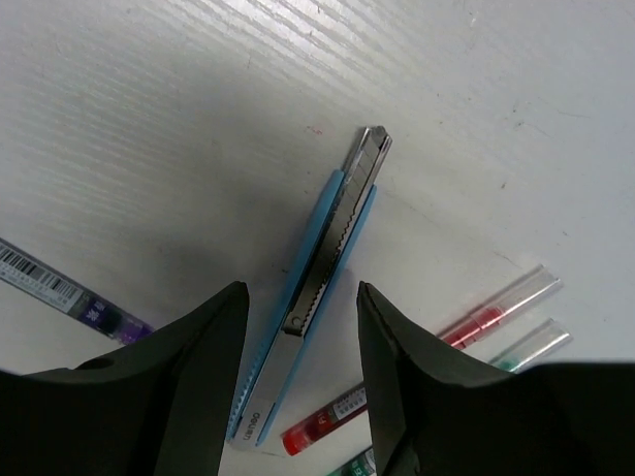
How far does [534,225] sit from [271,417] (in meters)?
0.14

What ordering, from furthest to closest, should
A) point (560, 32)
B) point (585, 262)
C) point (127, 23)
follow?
1. point (585, 262)
2. point (560, 32)
3. point (127, 23)

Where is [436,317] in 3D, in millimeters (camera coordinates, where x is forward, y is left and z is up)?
(176, -52, -35)

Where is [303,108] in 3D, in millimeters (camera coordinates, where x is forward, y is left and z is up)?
(132, 5, 42)

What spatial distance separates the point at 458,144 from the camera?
0.15 metres

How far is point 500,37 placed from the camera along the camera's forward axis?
13.6 centimetres

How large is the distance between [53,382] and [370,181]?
0.387ft

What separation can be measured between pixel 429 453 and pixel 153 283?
0.375 feet

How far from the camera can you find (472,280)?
6.76 inches

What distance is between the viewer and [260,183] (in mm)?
139

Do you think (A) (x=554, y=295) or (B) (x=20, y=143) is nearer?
(B) (x=20, y=143)

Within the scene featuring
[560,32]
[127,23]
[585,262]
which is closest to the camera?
[127,23]

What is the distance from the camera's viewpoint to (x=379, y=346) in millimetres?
98

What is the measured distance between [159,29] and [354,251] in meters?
0.10

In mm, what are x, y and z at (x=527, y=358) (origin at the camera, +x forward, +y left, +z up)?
(196, -104, -60)

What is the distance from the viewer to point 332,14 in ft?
0.41

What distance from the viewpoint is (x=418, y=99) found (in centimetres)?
13.8

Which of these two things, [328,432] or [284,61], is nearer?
[284,61]

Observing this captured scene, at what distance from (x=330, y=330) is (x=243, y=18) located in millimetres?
117

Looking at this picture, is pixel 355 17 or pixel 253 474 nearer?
pixel 355 17

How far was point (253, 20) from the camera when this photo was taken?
12.0 cm

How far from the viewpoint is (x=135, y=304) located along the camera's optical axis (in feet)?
0.48

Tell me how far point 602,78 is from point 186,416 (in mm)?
175
